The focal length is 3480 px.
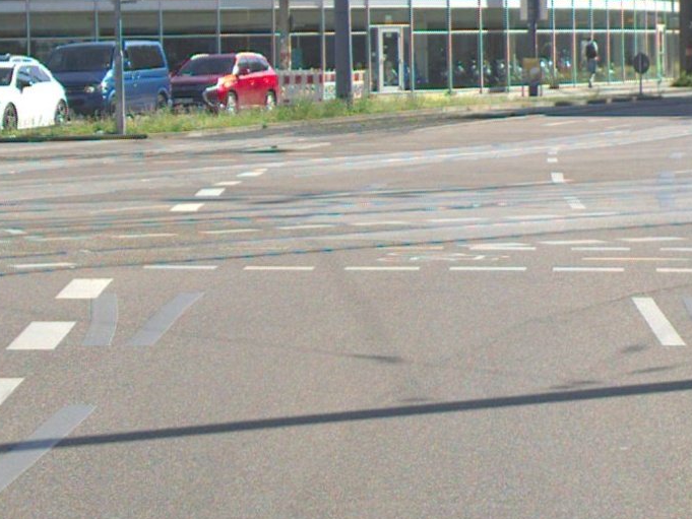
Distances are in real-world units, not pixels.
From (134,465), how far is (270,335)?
562cm

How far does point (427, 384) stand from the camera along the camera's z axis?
16.4m

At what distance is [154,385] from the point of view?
16.4m

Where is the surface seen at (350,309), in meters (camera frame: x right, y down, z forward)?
(0.03, 0.29, 20.23)

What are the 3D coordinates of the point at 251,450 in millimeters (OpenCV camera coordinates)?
(-375, 751, 13857)

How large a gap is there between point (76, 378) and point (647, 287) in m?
5.95

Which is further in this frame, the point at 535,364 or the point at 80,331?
the point at 80,331

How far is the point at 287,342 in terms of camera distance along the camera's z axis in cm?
1853

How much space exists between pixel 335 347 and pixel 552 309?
2.32 m

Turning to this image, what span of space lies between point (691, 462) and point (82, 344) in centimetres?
572

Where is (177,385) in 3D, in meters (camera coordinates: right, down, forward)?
(-0.79, 0.59, 16.40)

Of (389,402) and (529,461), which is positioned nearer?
(529,461)

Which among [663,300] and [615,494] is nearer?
[615,494]

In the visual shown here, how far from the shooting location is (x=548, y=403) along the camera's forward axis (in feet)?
51.0

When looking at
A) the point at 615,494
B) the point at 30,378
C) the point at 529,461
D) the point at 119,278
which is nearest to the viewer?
the point at 615,494

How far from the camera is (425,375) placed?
16.9m

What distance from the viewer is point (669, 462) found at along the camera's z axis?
44.1 ft

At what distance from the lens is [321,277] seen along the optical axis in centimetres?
2248

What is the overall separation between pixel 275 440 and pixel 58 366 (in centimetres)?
336

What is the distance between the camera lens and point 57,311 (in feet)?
66.3

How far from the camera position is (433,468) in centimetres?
1315

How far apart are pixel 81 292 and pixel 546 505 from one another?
950 centimetres

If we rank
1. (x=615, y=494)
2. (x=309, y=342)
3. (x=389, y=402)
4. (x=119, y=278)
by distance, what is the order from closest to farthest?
(x=615, y=494) < (x=389, y=402) < (x=309, y=342) < (x=119, y=278)
